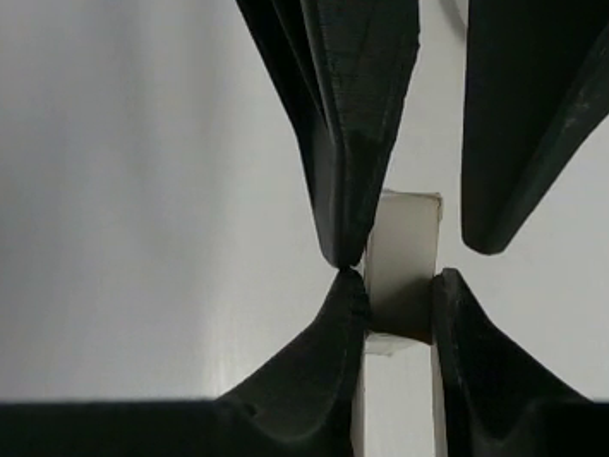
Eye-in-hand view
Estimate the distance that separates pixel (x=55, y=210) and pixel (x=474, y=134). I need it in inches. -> 11.4 in
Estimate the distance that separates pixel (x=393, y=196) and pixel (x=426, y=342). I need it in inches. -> 1.2 in
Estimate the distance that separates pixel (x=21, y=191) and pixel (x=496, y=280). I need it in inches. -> 11.2 in
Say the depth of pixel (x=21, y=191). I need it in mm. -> 380 mm
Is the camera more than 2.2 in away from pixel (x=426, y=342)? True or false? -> true
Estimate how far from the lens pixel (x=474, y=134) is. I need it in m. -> 0.147 m
